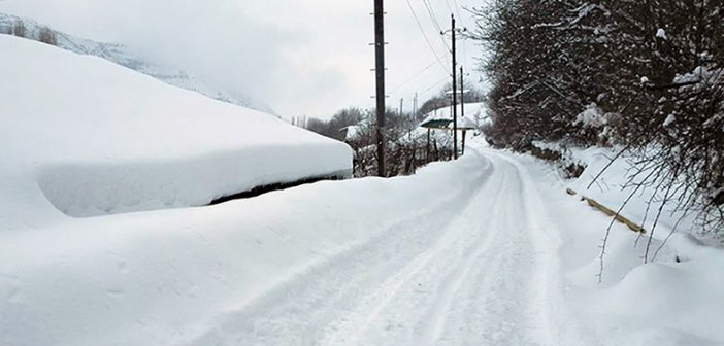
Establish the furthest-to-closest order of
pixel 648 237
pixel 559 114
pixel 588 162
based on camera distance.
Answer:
pixel 559 114 > pixel 588 162 > pixel 648 237

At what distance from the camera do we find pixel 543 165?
26422 mm

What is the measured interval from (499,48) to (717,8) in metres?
14.2

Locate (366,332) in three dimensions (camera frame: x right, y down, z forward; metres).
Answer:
(0.04, 1.31, 3.80)

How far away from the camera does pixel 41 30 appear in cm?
1252

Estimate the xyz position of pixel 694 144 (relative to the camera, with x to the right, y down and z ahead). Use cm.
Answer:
(283, -24, 394)

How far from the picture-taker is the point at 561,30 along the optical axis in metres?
13.4

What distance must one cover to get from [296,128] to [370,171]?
8075 mm

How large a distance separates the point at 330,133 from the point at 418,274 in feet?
119

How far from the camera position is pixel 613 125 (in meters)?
6.82

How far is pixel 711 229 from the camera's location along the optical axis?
4785 mm

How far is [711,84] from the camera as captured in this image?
351 cm

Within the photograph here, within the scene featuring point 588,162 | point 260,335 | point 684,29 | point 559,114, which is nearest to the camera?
point 260,335

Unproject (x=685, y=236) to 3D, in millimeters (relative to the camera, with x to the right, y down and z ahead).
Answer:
(3408, 668, 4875)

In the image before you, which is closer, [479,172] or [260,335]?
[260,335]

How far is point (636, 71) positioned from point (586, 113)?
5870mm

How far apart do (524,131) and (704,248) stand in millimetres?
20106

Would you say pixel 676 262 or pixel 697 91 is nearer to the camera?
pixel 697 91

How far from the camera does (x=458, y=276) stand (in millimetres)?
5359

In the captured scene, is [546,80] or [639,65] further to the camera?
[546,80]

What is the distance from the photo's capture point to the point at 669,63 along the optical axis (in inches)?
191

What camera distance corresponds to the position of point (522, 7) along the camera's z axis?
15.0 metres

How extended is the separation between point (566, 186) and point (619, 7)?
28.2ft
